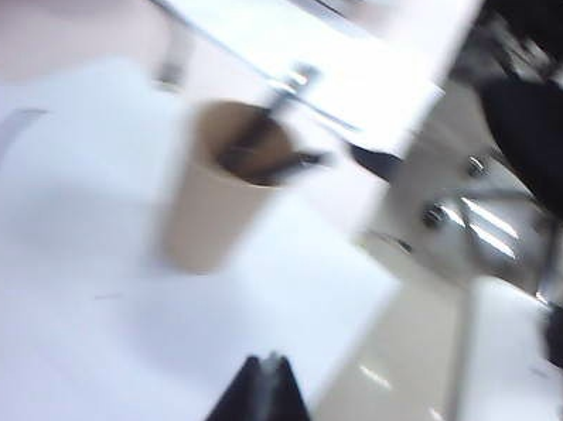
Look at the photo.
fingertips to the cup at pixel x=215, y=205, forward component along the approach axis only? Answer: 8.9 in
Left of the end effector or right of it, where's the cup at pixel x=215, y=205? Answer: Left
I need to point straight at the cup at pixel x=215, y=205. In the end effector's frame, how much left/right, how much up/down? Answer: 2.3 in to the left, 5.4 in down
